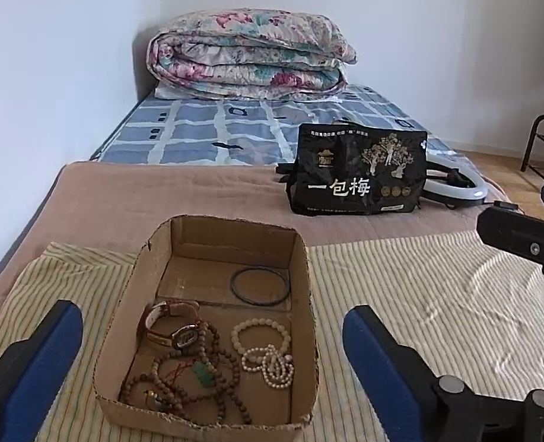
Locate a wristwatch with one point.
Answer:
[171,322]

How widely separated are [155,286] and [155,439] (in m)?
0.183

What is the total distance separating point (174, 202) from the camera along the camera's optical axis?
0.589m

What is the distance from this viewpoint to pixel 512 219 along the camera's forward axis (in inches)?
5.66

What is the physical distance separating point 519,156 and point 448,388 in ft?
8.666

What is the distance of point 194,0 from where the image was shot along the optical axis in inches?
56.54

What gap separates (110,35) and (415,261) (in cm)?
91.0

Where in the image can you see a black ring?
[260,286]

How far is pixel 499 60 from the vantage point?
1.715 metres

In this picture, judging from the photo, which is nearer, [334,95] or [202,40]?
[202,40]

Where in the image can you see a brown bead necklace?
(190, 383)

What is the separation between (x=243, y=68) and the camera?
3.930 ft

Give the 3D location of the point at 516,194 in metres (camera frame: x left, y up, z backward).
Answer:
(-1.281, 0.121, -1.586)

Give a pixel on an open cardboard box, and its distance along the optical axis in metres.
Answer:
[125,303], 0.319 metres

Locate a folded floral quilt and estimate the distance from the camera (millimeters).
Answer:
(250, 53), 1174 millimeters

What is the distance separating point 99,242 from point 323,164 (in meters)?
0.355

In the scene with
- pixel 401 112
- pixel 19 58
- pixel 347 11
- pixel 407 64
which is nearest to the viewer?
pixel 19 58

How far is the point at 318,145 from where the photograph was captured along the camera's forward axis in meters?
0.557

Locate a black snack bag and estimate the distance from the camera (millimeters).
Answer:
[359,178], 588 millimeters

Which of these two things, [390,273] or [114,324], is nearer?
[114,324]

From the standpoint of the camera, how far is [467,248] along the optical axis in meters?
0.549

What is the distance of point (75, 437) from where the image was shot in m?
0.244

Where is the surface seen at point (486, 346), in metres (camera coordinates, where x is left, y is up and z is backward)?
(-0.270, -0.153, -0.378)
